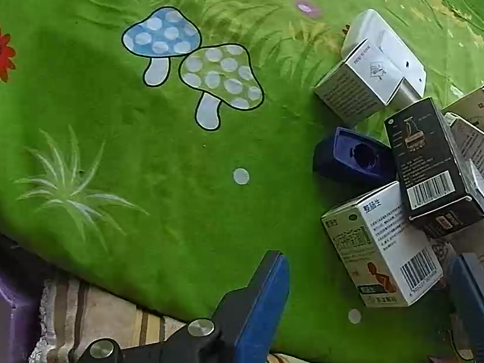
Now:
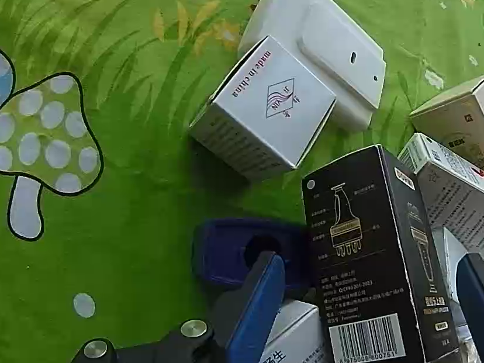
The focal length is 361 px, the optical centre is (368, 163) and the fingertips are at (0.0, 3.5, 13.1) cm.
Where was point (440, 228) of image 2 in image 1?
[468, 160]
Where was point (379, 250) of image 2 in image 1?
[435, 143]
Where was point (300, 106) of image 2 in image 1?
[386, 76]
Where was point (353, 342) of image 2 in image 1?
[423, 193]
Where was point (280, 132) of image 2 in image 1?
[376, 86]
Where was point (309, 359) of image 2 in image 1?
[394, 211]
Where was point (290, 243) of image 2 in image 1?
[379, 153]
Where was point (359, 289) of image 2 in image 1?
[424, 164]
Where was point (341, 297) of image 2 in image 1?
[414, 171]
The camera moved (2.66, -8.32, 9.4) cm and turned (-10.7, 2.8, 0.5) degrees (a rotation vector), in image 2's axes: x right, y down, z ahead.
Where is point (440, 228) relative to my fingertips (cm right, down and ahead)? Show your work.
Match in image 1: (468, 160)
Lens distortion: small
Without the rotation = (468, 160) rotated by (10.7, -2.8, -0.5) degrees = (451, 91)
Shift in y = 91 - 228 = -137 px
Pixels from centre = 91 - 163 = -72 px
Depth = (focal length * move down - pixels from centre * move ahead) / shift = (361 * (-8.32) - (-72) * 9.4) / (-137) = (-3003.52 - (-676.8)) / (-137) = -2326.72 / (-137) = 17.0 cm
Right of the camera = (x - centre x) * depth / focal length = (440 - 368) * 17.0 / 361 = 3.4 cm
Down from the camera = (y - centre y) * depth / focal length = (228 - 163) * 17.0 / 361 = 3.1 cm
From the fingertips = (right, down, depth) - fingertips = (3.4, 3.1, 17.0) - (0.0, 3.5, 13.1) = (3.4, -0.4, 3.9) cm
Between the fingers? no
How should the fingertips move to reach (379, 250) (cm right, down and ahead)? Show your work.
Match in image 1: (435, 143)
Lens distortion: small
Without the rotation = (435, 143) rotated by (10.7, -2.8, -0.5) degrees = (418, 74)
Shift in y = 74 - 250 = -176 px
Pixels from centre = 74 - 163 = -89 px
Depth = (focal length * move down - pixels from centre * move ahead) / shift = (361 * (-8.32) - (-89) * 9.4) / (-176) = (-3003.52 - (-836.6)) / (-176) = -2166.92 / (-176) = 12.3 cm
Right of the camera = (x - centre x) * depth / focal length = (379 - 368) * 12.3 / 361 = 0.4 cm
Down from the camera = (y - centre y) * depth / focal length = (250 - 163) * 12.3 / 361 = 3.0 cm
From the fingertips = (right, down, depth) - fingertips = (0.4, 3.0, 12.3) - (0.0, 3.5, 13.1) = (0.4, -0.5, -0.8) cm
Between the fingers? yes
